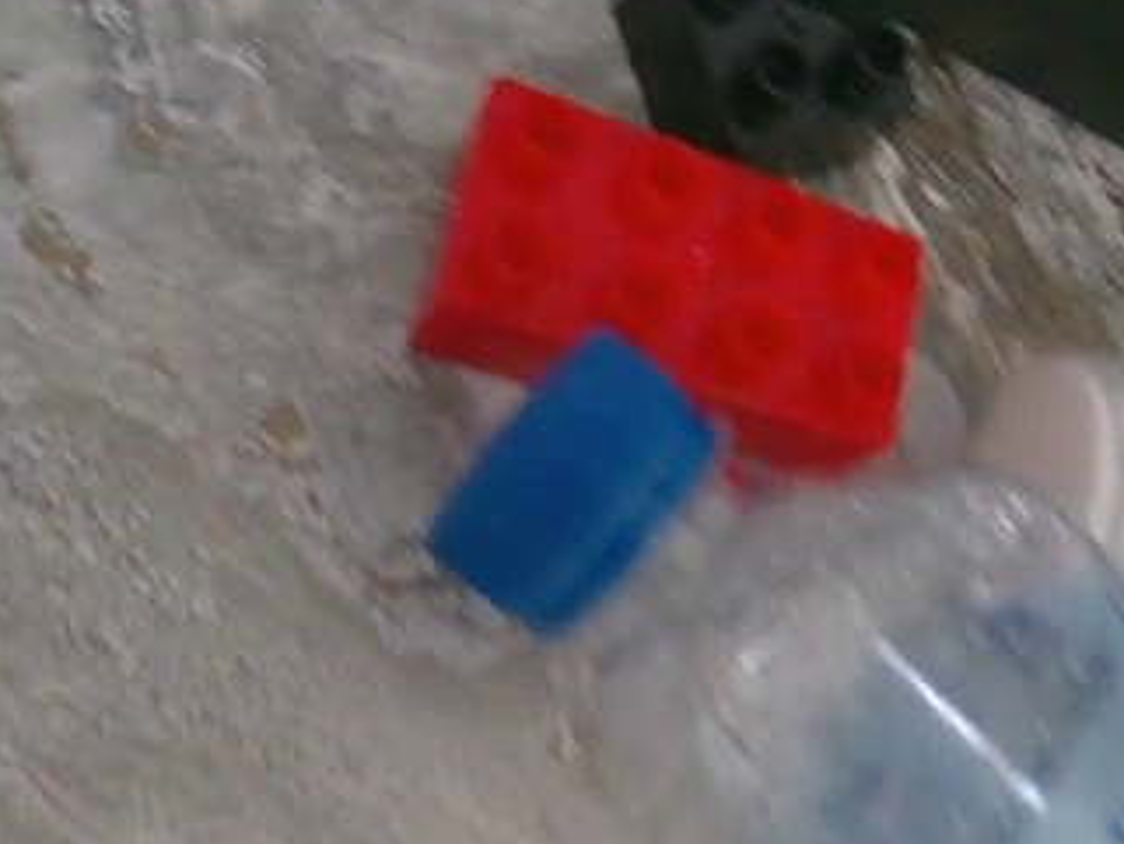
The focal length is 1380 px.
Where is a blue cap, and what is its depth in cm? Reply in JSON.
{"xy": [607, 450], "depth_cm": 13.9}
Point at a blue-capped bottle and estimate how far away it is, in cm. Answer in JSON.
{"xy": [957, 782], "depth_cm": 13.8}
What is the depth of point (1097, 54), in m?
0.21
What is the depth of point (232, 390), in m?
0.17
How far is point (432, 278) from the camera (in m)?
0.18
